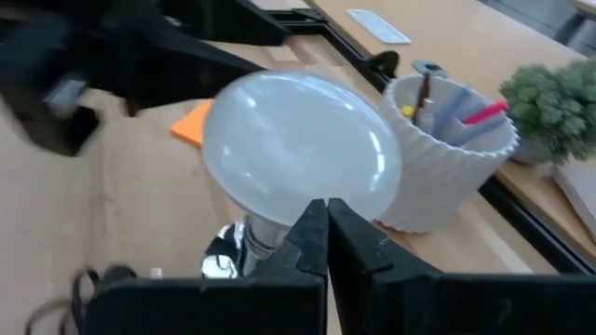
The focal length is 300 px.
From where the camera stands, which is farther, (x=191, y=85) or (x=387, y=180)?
(x=191, y=85)

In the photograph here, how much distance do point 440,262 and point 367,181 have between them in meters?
0.225

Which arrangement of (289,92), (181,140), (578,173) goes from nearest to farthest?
(289,92) → (181,140) → (578,173)

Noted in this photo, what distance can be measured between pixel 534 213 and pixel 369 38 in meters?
0.484

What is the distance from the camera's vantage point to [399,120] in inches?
9.62

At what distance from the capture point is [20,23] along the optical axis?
0.356 ft

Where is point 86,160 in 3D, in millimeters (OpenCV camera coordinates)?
(-221, -5, 310)

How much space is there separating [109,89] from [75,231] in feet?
0.580

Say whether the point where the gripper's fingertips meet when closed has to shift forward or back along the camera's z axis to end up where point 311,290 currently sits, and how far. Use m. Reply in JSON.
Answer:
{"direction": "back", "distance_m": 0.075}

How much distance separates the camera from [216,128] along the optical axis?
0.128m

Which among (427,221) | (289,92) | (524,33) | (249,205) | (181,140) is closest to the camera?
(249,205)

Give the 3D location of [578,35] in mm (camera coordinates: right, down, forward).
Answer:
(1767, -816, 1867)

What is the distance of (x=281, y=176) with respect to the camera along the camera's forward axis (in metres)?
0.123

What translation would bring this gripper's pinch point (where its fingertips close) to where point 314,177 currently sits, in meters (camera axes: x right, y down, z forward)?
(-0.004, -0.014, 0.014)

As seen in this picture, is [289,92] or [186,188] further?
[186,188]

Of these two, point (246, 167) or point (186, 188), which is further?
point (186, 188)

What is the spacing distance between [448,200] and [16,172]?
16.09 inches

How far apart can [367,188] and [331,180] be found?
1.5 cm

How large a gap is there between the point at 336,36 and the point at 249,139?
21.21 inches

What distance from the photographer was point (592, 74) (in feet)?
1.188

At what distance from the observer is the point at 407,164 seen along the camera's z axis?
25.2 centimetres

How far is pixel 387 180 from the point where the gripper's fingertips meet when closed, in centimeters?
3.7

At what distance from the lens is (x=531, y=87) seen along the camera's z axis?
1.268 ft

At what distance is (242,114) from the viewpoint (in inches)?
5.15

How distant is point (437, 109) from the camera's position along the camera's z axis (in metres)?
0.295

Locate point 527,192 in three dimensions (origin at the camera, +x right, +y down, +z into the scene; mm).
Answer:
(315, 36, 406)

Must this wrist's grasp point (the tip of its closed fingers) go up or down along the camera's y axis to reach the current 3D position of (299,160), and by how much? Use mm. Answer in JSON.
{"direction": "up", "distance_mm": 21}
